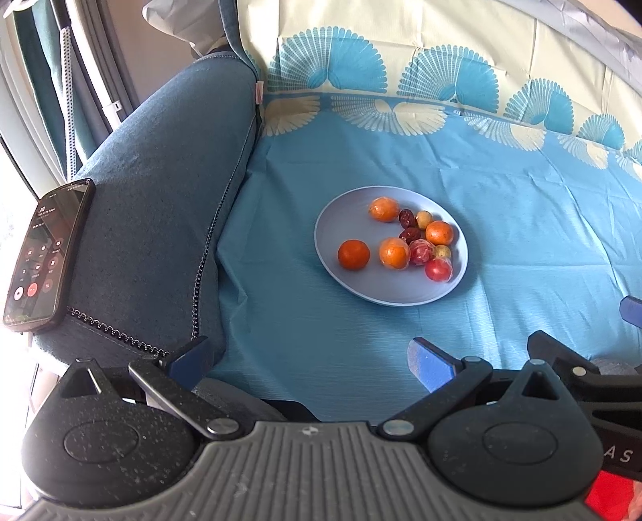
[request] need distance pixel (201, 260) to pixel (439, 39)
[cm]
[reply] 66.2 centimetres
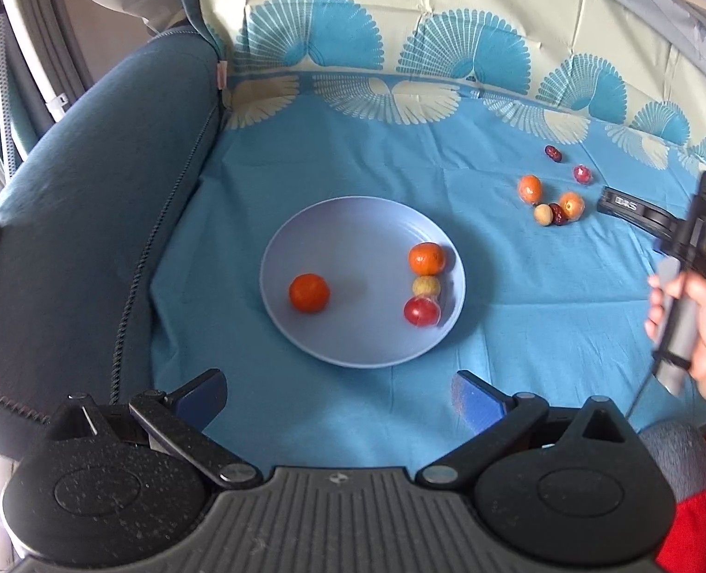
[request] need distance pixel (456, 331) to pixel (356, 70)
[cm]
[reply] 48.7 centimetres
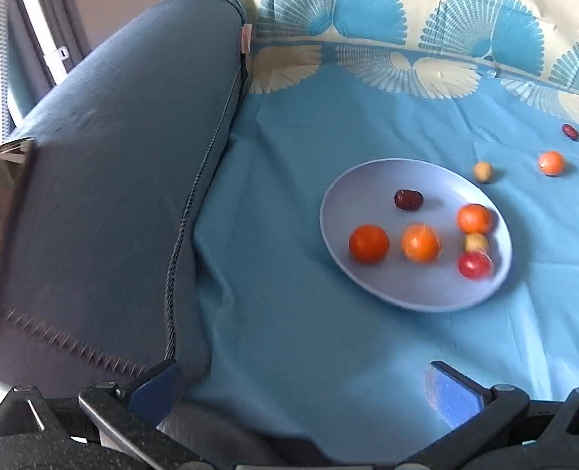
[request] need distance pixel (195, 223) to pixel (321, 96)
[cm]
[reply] 31.3 centimetres
